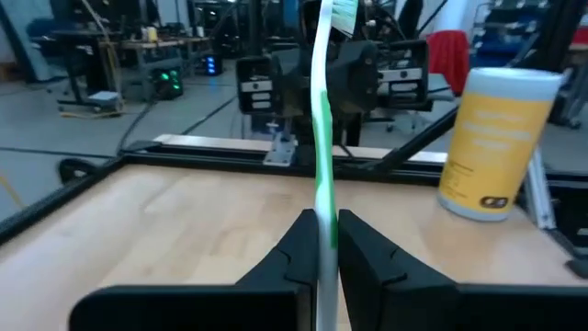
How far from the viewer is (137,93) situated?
4569mm

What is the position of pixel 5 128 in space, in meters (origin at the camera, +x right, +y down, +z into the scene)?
(-3.261, -0.450, 3.296)

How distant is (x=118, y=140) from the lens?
308.4 cm

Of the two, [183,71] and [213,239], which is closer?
[213,239]

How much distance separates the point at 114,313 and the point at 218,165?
1.834 feet

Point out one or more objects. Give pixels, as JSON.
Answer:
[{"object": "green-and-white toothbrush", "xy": [321, 119]}]

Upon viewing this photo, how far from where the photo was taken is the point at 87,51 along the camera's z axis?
13.283 feet

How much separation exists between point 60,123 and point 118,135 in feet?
3.030

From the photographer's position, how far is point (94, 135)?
125.90 inches

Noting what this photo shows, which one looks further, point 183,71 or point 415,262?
point 183,71

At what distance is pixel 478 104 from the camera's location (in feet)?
1.333

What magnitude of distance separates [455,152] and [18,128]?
444.4cm

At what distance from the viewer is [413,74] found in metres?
0.271

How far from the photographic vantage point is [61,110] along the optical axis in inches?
155.66

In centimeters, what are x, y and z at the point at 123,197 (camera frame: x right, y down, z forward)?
(-28.1, 4.7, 48.0)

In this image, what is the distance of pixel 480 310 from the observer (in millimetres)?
35

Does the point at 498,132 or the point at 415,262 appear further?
the point at 498,132

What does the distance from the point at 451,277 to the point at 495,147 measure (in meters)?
0.190
